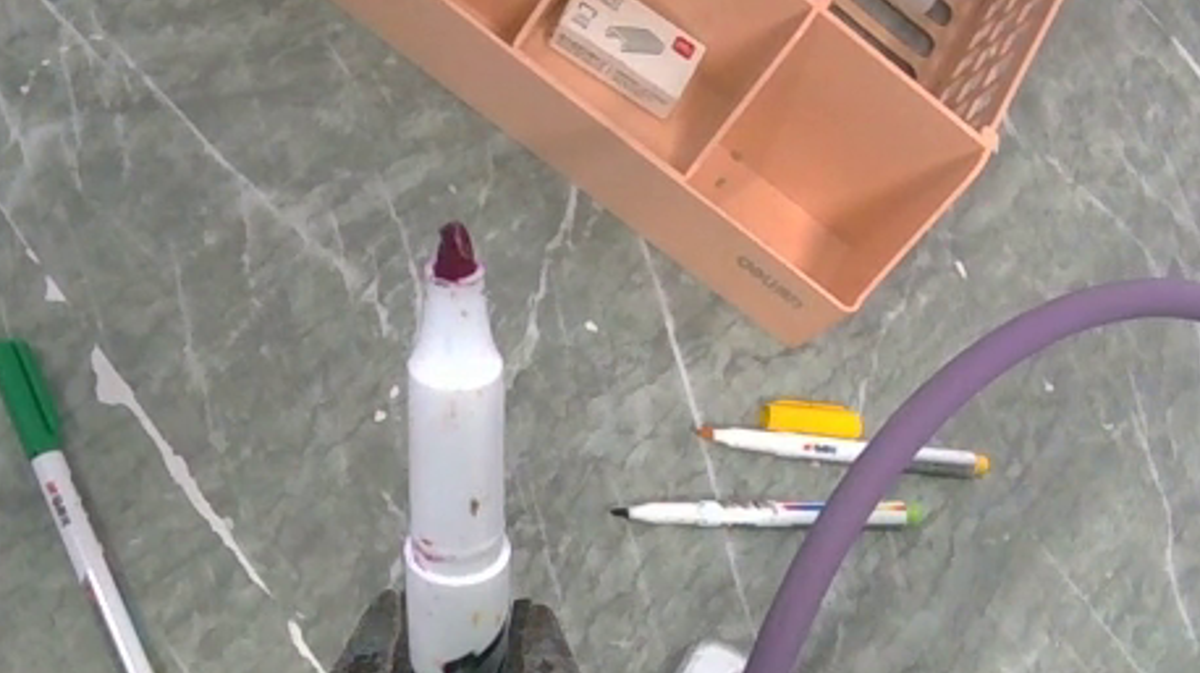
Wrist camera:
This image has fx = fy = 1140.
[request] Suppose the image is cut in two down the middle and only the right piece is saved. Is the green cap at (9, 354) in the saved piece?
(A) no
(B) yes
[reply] A
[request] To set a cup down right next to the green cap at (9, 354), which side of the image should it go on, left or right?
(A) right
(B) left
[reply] B
